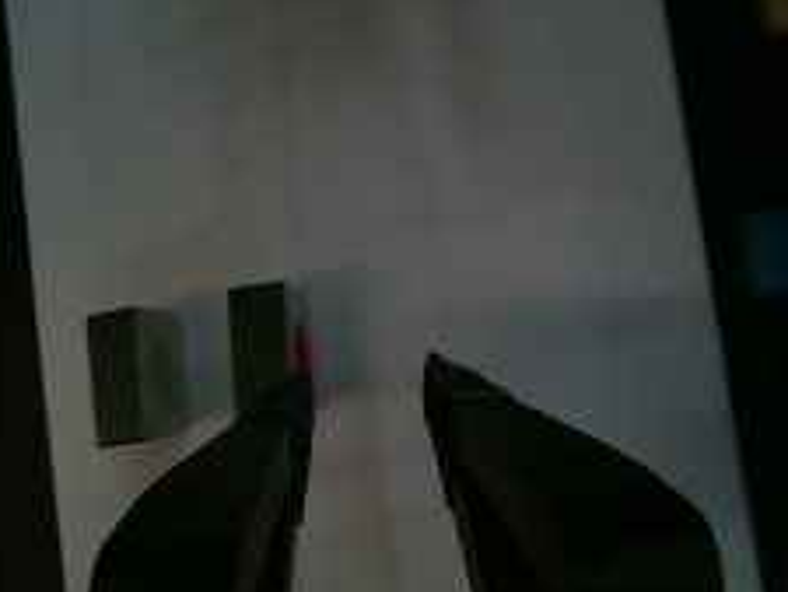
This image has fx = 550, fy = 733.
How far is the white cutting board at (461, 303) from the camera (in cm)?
22.9
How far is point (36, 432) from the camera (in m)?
0.25
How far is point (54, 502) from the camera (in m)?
0.25
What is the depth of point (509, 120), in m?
0.22
